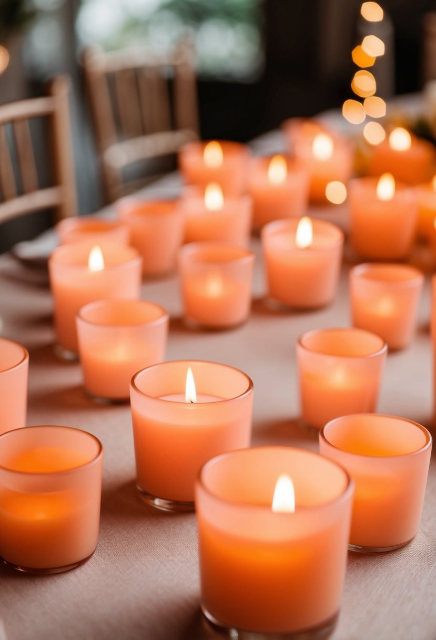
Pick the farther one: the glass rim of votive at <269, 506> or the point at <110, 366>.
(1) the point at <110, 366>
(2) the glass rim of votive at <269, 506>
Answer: (1)
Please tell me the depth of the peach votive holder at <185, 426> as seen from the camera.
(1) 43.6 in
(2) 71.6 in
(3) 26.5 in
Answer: (3)
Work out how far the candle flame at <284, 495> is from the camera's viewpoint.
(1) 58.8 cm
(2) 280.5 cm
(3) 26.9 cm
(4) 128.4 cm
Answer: (1)
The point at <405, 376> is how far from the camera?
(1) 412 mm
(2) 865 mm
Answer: (2)
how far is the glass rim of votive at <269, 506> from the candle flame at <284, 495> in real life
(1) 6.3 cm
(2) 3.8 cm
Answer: (2)
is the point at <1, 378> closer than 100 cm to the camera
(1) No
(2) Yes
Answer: (2)
